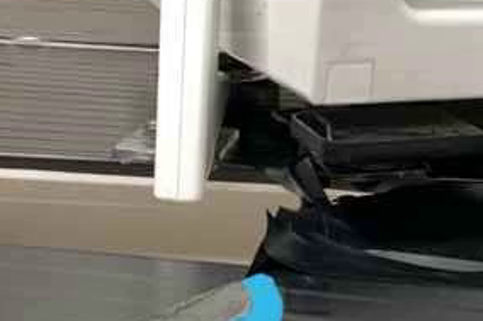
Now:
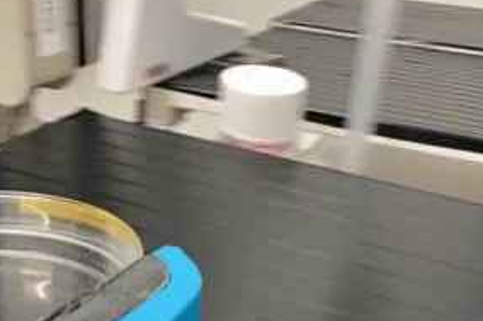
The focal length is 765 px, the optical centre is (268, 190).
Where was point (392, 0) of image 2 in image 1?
out of view
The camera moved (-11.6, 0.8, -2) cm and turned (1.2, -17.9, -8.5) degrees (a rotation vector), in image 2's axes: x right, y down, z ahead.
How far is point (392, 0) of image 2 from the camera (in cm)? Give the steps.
In image 1: out of view, so can't triangulate
Depth by eye ≈ 36.4 cm
